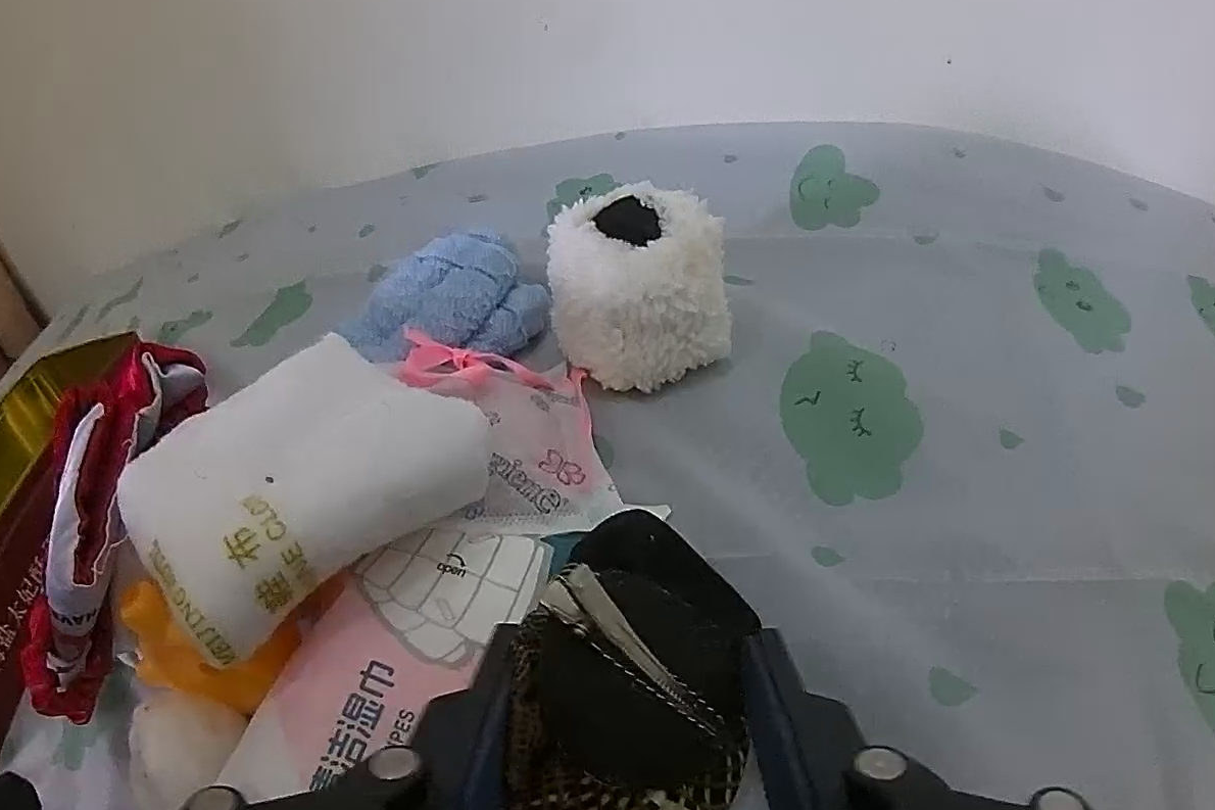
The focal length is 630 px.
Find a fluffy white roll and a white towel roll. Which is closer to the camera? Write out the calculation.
Fluffy white roll: pixel (642, 301), depth ≈ 18.7 cm
White towel roll: pixel (303, 474), depth ≈ 11.8 cm
Comparison: 11.8 < 18.7
Closer: white towel roll
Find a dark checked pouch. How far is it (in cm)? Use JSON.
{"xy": [642, 607], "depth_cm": 10.5}
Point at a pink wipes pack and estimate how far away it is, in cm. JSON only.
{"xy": [376, 688], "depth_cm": 11.8}
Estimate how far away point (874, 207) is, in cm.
26.2
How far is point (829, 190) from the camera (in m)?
0.28
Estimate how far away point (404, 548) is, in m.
0.14
